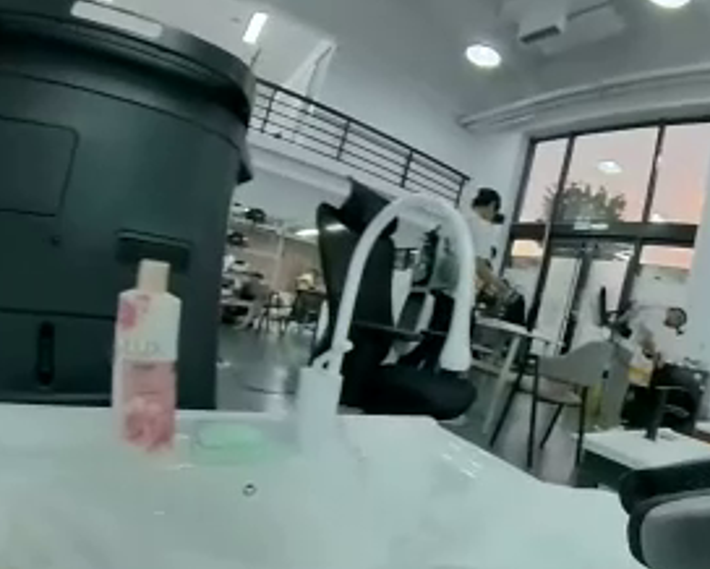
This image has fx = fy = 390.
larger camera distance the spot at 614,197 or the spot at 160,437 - The spot at 614,197.
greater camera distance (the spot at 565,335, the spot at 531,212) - The spot at 531,212.
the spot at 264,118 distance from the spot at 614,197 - 5.16 metres.
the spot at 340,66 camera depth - 6.25 metres.
